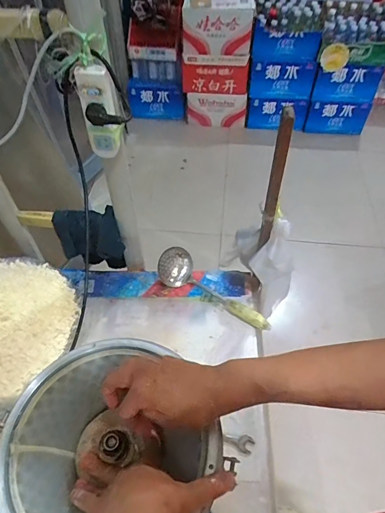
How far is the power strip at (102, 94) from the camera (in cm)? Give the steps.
Edges: (90, 65), (112, 158)
Actual size ~ 17.4 cm
Size in the image = sqrt((112 - 90)**2 + (158 - 65)**2) = 96 px
Focal length ~ 360 px
Depth = focal length * actual size / size in the image = 360 * 17.4 / 96 = 65.2 cm
